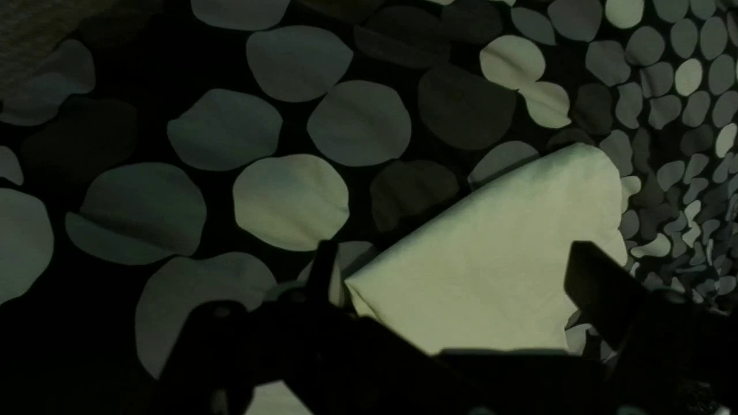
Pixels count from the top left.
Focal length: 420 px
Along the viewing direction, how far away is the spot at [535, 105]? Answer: 36.6 centimeters
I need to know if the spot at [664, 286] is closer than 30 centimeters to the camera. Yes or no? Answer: no
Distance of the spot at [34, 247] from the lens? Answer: 25.3 centimeters
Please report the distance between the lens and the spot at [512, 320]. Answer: 37.5 centimeters
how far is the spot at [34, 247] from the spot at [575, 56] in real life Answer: 44.3 centimeters
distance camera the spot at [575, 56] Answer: 38.9 centimeters
